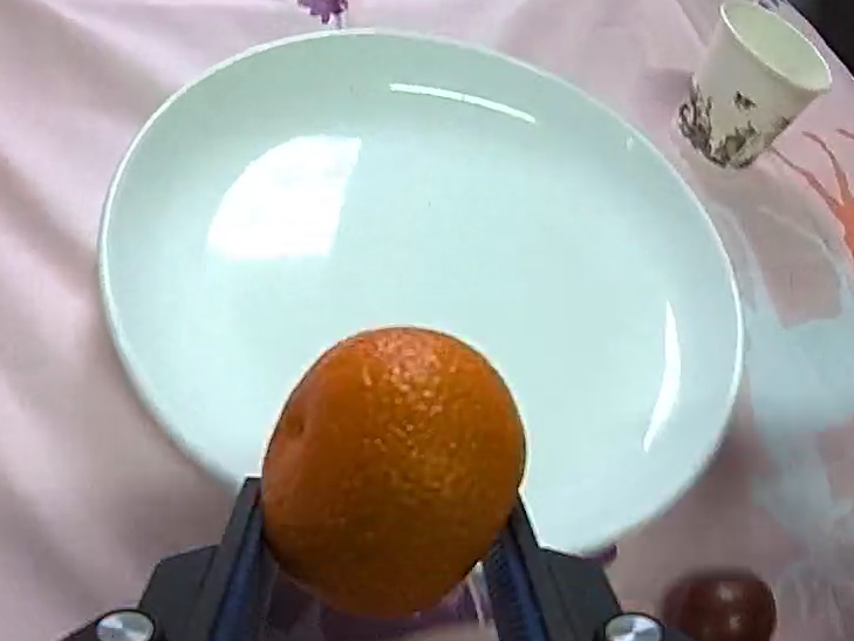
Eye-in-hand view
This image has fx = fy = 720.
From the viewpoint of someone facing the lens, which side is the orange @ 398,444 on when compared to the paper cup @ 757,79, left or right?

right

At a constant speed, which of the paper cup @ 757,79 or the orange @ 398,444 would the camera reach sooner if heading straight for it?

the orange

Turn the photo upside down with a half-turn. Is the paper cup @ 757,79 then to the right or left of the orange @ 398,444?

left

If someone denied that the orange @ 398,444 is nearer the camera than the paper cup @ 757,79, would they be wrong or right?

wrong

